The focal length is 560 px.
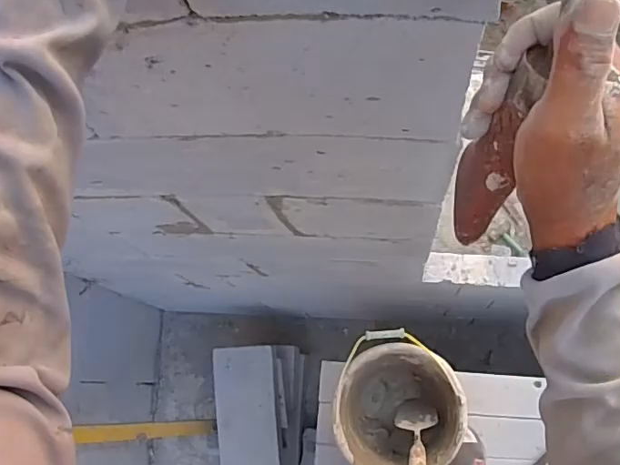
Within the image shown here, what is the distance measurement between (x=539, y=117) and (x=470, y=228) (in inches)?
4.83

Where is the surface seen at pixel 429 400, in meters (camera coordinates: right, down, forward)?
(0.264, 0.376, 1.199)

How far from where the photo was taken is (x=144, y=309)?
7.095 feet

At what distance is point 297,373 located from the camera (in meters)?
2.000

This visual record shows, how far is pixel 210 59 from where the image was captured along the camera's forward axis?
43.5 centimetres

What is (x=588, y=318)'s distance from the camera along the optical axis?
23.8 cm

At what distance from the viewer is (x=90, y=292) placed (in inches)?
67.20

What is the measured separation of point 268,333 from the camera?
6.944 ft

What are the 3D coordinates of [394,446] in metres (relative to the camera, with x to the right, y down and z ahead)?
(0.184, 0.482, 1.189)

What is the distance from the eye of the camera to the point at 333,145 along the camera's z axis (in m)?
0.588

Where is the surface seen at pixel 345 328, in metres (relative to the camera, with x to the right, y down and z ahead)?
(0.134, 0.368, 2.133)

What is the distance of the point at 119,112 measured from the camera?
541 mm

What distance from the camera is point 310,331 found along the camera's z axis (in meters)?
2.102
